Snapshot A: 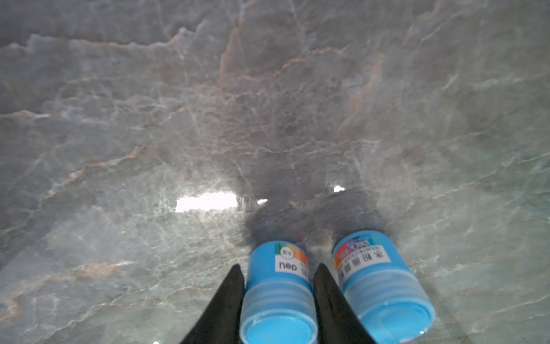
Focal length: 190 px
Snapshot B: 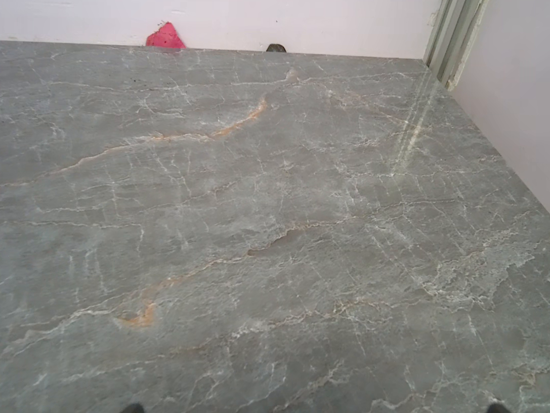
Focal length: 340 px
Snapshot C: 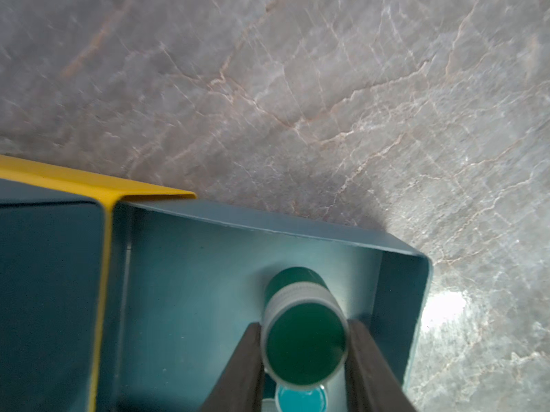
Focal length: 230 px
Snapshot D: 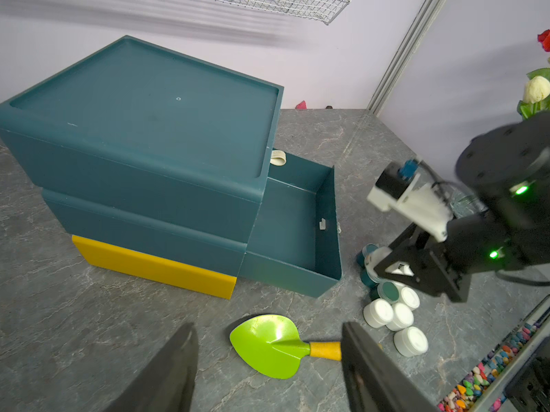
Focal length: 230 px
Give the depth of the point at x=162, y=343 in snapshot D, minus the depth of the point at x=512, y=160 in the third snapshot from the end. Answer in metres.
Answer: -0.05 m
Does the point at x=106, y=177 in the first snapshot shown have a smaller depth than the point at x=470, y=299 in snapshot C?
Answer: yes
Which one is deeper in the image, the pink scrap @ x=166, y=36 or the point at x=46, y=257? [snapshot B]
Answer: the pink scrap @ x=166, y=36
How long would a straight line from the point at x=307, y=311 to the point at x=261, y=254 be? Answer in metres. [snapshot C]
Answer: 0.10 m
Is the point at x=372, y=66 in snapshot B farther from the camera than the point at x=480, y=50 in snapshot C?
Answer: yes
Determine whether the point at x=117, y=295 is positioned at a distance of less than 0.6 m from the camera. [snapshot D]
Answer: yes
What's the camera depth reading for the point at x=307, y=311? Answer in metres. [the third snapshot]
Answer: 0.08 m
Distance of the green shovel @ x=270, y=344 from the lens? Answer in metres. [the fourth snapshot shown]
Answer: 0.32 m
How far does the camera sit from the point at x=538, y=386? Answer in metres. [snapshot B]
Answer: 0.17 m
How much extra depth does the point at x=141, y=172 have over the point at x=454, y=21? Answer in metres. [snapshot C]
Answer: 0.06 m
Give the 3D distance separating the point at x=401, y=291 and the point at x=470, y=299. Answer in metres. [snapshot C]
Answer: 0.07 m
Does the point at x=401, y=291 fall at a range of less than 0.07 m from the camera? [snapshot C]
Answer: no
